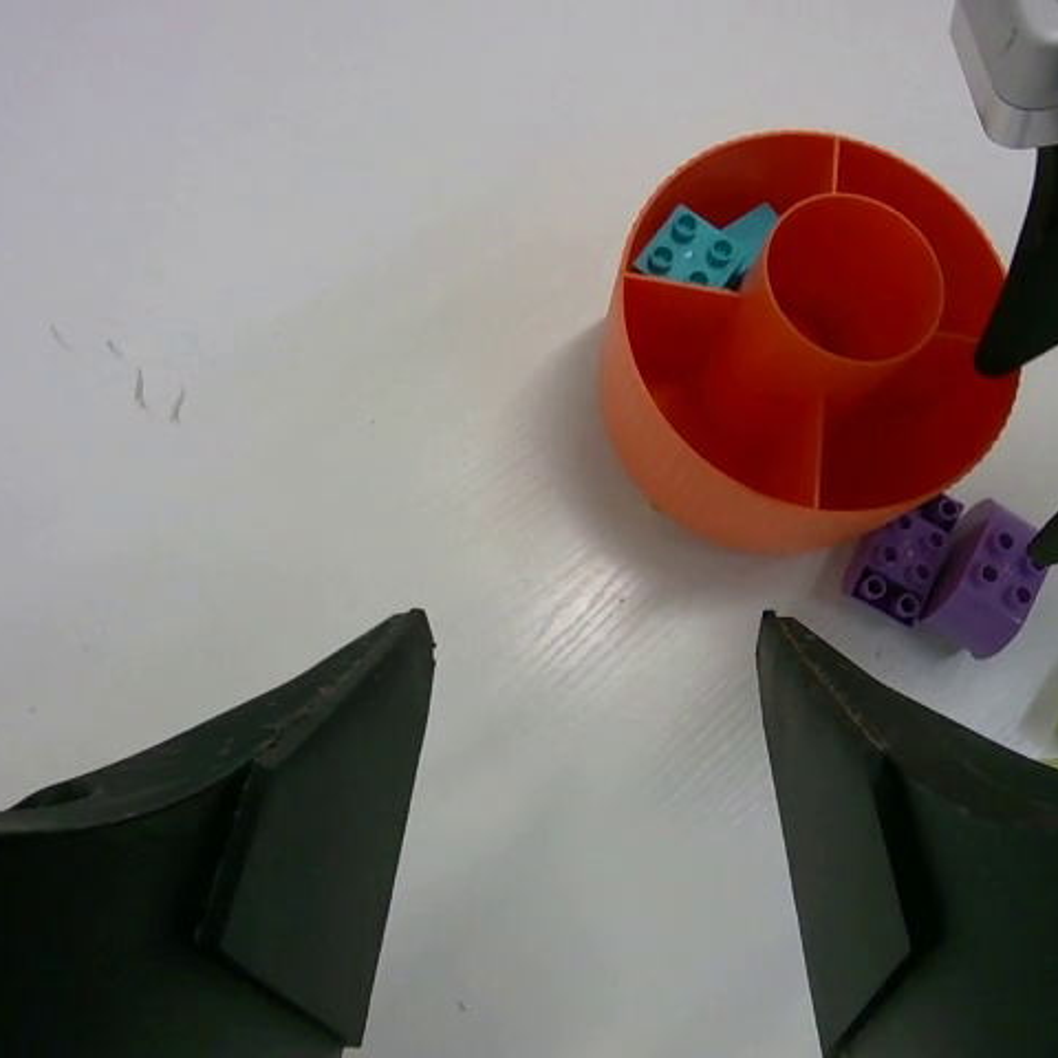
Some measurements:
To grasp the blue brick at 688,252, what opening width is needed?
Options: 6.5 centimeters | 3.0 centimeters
3.0 centimeters
